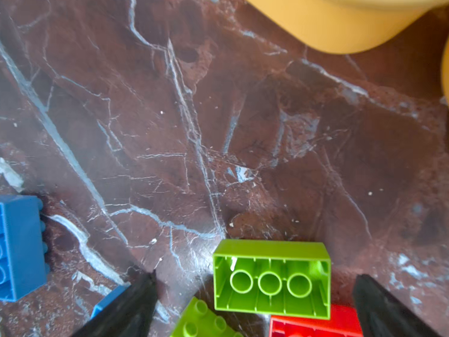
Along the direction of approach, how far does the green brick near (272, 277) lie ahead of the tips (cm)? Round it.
2

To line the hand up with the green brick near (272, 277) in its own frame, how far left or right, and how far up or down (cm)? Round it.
1 right / 2 down

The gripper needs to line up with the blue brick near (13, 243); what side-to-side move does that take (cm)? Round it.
16 left

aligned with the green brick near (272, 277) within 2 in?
yes

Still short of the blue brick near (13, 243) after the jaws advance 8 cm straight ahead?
no

